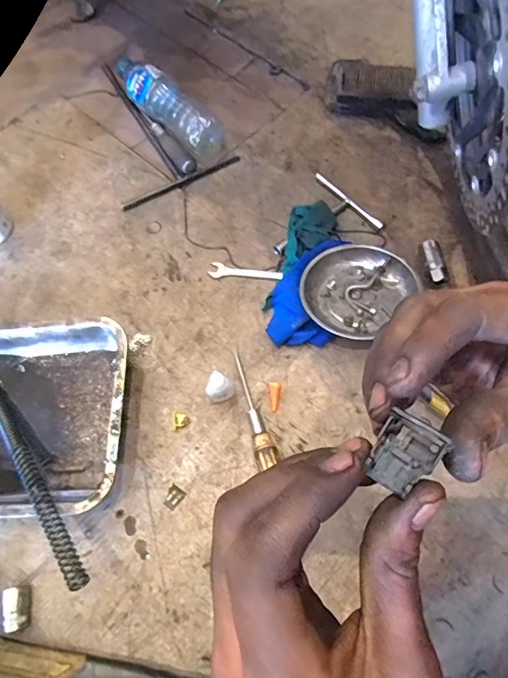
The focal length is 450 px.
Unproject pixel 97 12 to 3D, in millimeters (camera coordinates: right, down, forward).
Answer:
(-306, -638, 888)

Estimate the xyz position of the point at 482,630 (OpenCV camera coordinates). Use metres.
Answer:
(0.226, 0.288, 0.449)

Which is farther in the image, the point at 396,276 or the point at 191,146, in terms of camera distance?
the point at 191,146

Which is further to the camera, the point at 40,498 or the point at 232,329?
the point at 232,329

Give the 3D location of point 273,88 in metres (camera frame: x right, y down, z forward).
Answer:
(0.034, -0.431, 0.783)

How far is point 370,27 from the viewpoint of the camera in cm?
83.7

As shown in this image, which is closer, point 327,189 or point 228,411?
point 228,411

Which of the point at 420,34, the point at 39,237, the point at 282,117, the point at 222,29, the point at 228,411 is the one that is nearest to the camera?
the point at 420,34

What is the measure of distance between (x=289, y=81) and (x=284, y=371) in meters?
0.540

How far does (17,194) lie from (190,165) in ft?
0.873

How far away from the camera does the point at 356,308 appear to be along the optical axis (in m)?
0.560

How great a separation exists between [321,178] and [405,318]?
1.799ft

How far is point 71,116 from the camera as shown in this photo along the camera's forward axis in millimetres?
762

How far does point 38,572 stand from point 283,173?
0.605 meters

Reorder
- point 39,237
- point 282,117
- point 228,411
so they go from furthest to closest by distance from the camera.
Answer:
point 282,117 → point 39,237 → point 228,411

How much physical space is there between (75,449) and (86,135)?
51.7 cm

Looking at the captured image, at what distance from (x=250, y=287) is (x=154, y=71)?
0.393m

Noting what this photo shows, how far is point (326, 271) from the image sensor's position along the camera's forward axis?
0.587 m

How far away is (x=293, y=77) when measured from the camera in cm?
79.2

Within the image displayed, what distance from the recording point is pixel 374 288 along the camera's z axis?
0.572m

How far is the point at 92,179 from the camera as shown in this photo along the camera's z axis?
27.45 inches

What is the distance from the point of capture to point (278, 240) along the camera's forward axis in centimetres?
63.2

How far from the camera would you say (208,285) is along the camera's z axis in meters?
0.610
